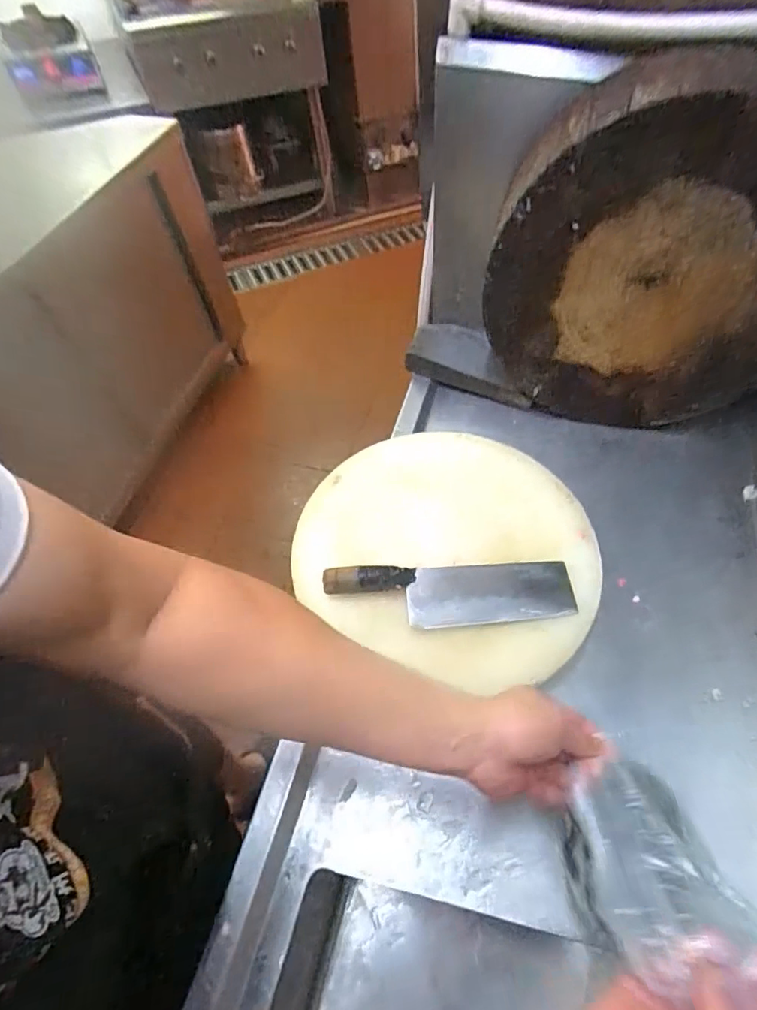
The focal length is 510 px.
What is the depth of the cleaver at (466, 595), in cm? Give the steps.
Edges: (324, 592), (572, 586)
Real size ≈ 30.0 cm
Size in pixels = √((572 − 324)² + (592 − 586)²) = 248 px
Distance from the camera = focal length × real size ÷ size in pixels = 510 × 30.0 ÷ 248 = 61.7 cm
